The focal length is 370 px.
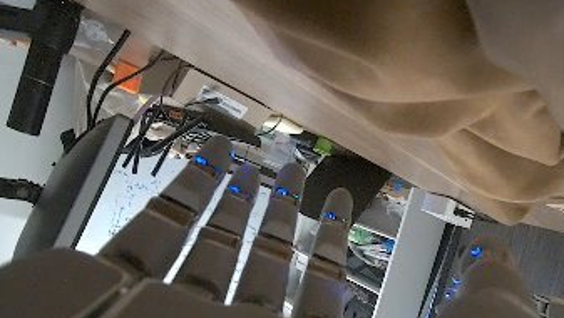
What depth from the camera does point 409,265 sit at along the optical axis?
1.982 metres

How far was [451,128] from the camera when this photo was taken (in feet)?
0.655

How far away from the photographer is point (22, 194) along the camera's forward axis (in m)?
0.787

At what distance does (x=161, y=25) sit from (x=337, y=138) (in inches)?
13.53

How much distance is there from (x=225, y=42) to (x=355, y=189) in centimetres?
60.0

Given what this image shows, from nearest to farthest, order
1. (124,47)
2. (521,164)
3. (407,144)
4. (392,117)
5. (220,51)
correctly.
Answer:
(392,117) → (521,164) → (220,51) → (407,144) → (124,47)

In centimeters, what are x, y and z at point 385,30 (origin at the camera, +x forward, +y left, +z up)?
(12.4, -3.5, 3.8)

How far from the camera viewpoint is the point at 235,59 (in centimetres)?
47.2

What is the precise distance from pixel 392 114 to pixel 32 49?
0.512 meters

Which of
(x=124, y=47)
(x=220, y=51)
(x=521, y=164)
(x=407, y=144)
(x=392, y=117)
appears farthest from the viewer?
(x=124, y=47)

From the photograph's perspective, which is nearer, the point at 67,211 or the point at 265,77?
the point at 265,77

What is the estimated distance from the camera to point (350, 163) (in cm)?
103.0

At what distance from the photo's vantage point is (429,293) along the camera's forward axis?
2098mm

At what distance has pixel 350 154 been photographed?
1.029 meters

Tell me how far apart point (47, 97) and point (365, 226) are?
1.870 metres

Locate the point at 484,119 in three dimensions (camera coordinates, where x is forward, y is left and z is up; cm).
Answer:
(22.0, -12.5, 2.2)

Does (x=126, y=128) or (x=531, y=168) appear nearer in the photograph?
(x=531, y=168)

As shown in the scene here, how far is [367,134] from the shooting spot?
579 millimetres

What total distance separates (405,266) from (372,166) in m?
1.241

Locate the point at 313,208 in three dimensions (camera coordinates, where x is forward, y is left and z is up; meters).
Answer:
(0.982, -0.089, -0.124)

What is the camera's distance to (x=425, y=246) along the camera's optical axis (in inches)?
80.67

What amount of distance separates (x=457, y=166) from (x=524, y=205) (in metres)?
0.085

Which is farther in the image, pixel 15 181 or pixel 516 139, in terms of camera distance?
pixel 15 181
